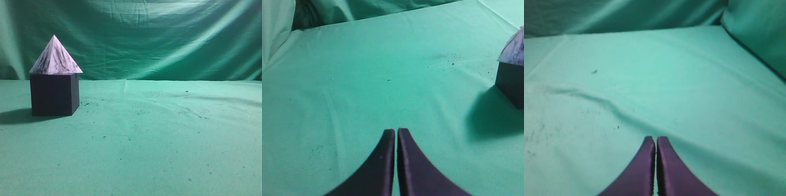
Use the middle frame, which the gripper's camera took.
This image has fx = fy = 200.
How far does the cube block at (512, 83) lie from the point of view of this shot (inches)? Roughly is fine. Use a full sentence.

The camera sees the cube block at (512, 83) at a depth of 11 in.

Depth comparison between the spot at pixel (426, 57) and the pyramid at (515, 49): which is farther? Use a full sentence.

Checking the spot at pixel (426, 57) against the pyramid at (515, 49), the farther from the camera turns out to be the spot at pixel (426, 57).

Give me the depth of the spot at pixel (494, 171). In inches, please. Roughly is fine. Use a full sentence.

The spot at pixel (494, 171) sits 9 in from the camera.

